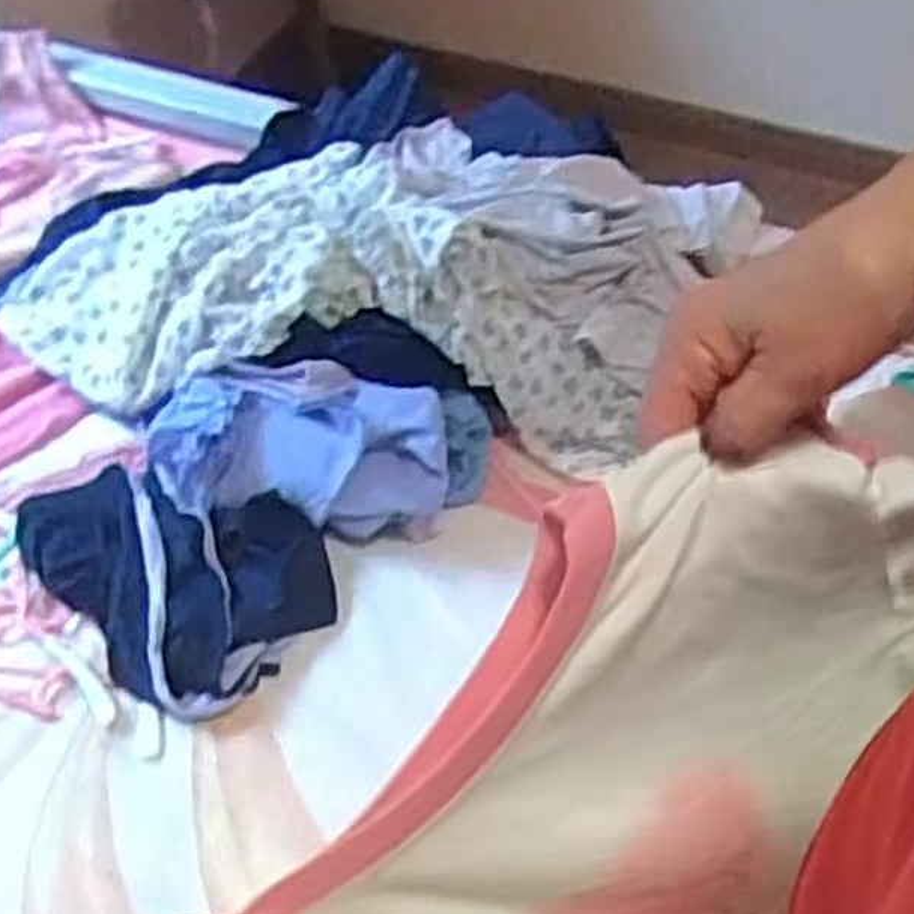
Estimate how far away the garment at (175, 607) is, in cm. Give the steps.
Edges: (22, 563), (332, 565)
Actual size ~ 29.1 cm
Size in pixels = sqrt((332 - 22)**2 + (565 - 563)**2) = 310 px
Focal length ~ 1190 px
Depth = focal length * actual size / size in pixels = 1190 * 29.1 / 310 = 111.7 cm
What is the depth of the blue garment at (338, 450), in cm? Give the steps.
Edges: (148, 422), (484, 482)
Actual size ~ 32.7 cm
Size in pixels = sqrt((484 - 148)**2 + (482 - 422)**2) = 341 px
Depth = focal length * actual size / size in pixels = 1190 * 32.7 / 341 = 114.1 cm
